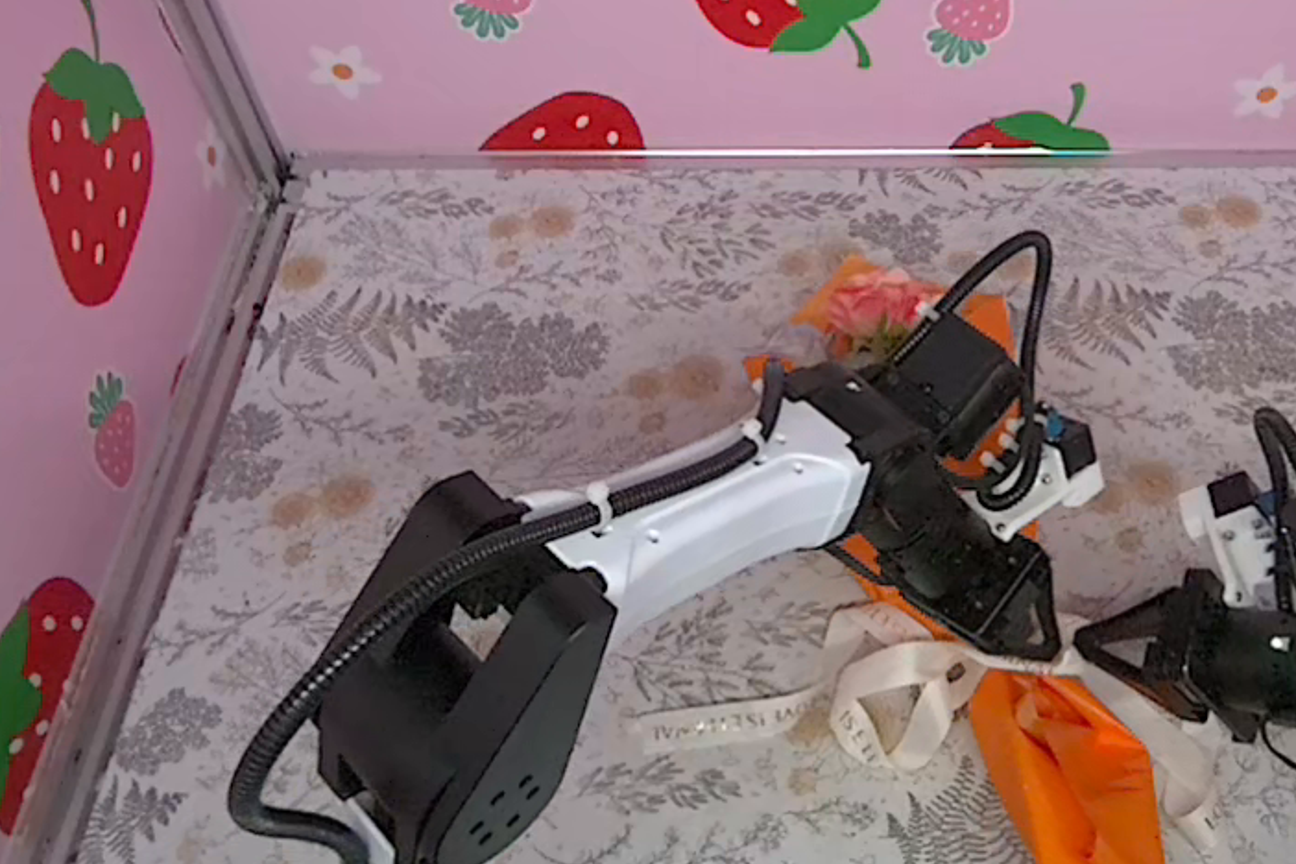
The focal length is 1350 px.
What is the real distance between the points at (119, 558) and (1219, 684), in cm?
81.8
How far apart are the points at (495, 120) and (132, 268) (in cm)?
33.5
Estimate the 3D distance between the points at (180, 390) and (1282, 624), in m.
0.89
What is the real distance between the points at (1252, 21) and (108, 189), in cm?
93.4
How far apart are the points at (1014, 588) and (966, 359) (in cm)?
13.4
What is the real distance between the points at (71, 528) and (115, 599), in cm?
6.2
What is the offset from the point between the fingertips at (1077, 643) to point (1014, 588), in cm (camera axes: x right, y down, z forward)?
-4.8, -4.9, -6.9
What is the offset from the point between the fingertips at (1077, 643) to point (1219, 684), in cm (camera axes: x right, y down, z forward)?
6.3, -0.1, -8.8
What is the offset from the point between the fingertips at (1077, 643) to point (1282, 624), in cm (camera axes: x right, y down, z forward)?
9.5, -3.5, -9.6
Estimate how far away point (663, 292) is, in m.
1.15
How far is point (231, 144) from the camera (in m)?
1.22
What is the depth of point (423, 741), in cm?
49.7
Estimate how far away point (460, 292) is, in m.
1.15
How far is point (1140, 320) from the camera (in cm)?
113.4
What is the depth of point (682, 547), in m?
0.56
